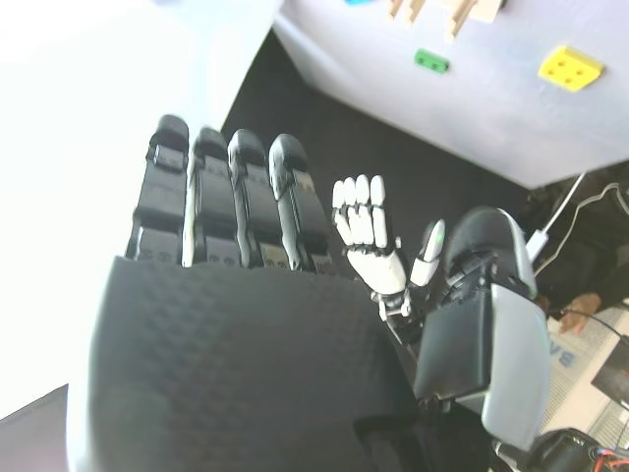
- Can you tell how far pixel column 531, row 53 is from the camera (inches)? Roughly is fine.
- 14 inches.
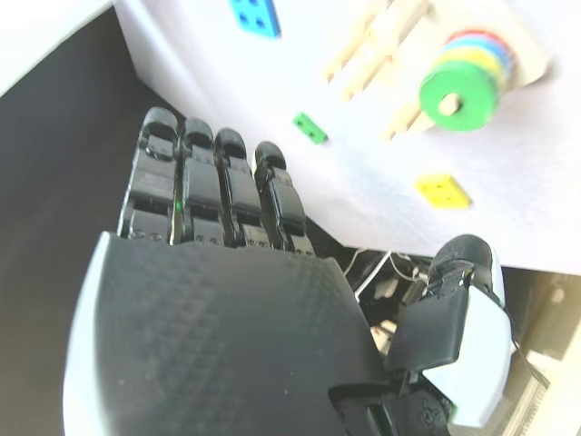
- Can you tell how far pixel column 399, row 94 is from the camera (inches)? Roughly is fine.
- 10 inches.
